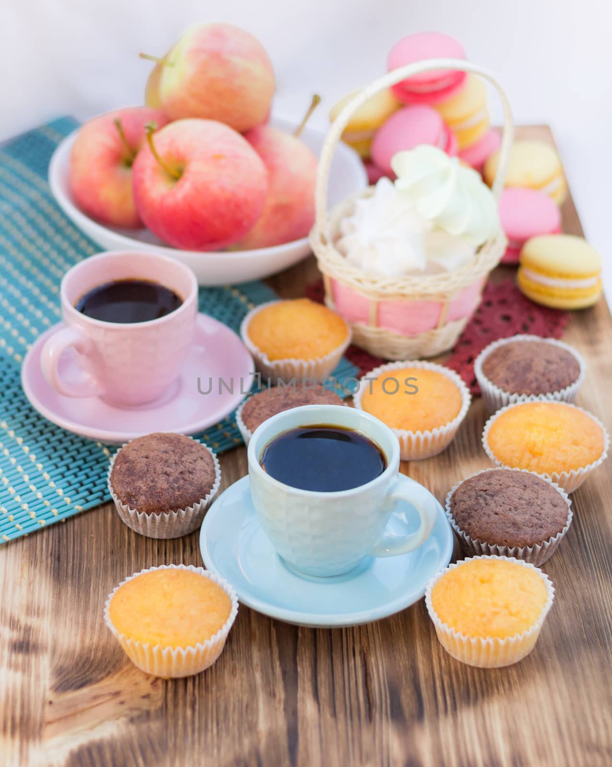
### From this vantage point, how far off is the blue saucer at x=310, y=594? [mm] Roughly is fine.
It's 573 millimeters away.

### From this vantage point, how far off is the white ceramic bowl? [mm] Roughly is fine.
It's 732 millimeters away.

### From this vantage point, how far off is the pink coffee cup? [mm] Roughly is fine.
It's 631 millimeters away.

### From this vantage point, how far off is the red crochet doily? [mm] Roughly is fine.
It's 764 millimeters away.

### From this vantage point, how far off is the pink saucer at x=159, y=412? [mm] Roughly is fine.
It's 672 millimeters away.

